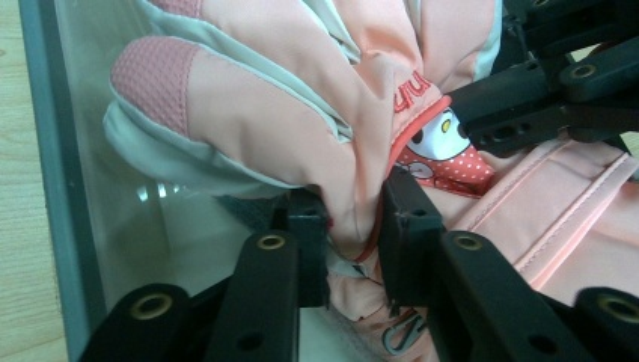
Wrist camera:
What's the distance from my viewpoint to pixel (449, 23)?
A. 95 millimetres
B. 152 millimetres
A. 95 millimetres
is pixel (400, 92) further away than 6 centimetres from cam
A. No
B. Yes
B. Yes
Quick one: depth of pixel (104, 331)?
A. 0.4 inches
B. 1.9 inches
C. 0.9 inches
B. 1.9 inches
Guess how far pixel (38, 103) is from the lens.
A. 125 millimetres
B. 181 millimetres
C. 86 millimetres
C. 86 millimetres
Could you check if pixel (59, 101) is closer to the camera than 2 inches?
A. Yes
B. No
B. No
